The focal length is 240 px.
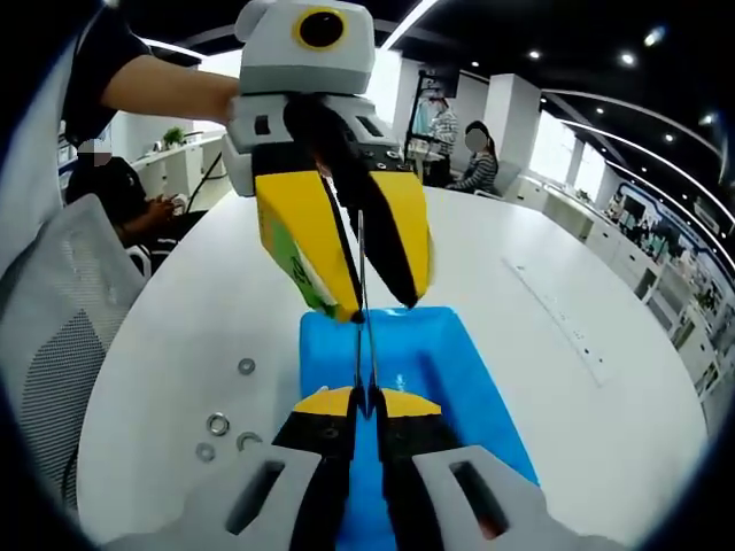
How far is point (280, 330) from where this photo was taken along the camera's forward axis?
0.216 metres

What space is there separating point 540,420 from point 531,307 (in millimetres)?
185

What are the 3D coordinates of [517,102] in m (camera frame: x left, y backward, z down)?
(-2.488, -2.658, -2.980)

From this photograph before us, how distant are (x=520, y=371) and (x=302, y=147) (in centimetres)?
26.5

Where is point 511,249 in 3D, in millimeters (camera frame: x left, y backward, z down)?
(-303, -449, -65)

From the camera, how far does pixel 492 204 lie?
0.737 metres

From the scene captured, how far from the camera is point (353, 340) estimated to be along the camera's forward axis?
0.185 metres

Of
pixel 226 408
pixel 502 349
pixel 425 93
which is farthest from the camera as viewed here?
pixel 425 93

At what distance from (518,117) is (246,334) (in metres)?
4.675

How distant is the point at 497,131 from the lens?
3.137 m

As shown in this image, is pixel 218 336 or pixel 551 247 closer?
pixel 218 336

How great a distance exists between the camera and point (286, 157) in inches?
2.96

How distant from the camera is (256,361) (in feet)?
0.605

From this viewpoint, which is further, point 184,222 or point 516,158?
point 516,158

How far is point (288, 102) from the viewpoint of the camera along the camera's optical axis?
98 millimetres

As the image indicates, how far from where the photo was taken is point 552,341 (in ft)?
0.792

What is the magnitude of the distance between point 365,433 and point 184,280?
0.904 feet

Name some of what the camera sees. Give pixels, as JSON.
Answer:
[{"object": "tweezers", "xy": [364, 350]}]
